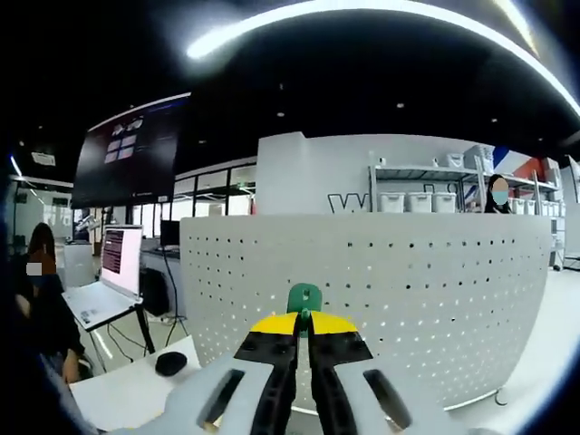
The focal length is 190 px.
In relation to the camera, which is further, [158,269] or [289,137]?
[289,137]

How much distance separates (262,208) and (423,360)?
2.833m

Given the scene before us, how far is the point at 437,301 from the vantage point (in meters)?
0.181

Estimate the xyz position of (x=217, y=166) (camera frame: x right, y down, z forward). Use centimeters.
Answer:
(-194.0, -130.8, 405.4)

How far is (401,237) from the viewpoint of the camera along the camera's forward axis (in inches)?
7.97

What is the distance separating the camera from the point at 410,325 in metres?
0.190

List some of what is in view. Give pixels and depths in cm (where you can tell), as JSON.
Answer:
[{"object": "board", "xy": [436, 299], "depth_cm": 18.2}, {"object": "laptop", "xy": [113, 272]}]

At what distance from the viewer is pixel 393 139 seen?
2413mm

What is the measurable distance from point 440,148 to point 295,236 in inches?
120.89

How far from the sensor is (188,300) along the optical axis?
1.050ft

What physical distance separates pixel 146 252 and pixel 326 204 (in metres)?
2.708

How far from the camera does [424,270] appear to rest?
0.190 m

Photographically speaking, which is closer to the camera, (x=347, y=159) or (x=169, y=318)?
(x=169, y=318)

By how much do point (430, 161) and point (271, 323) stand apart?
3000 millimetres

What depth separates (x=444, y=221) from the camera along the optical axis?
0.184 meters

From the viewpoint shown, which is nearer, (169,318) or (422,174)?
(169,318)

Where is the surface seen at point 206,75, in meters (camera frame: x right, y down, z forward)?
(-1.289, -1.996, 1.792)

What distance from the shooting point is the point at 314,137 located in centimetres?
282.2
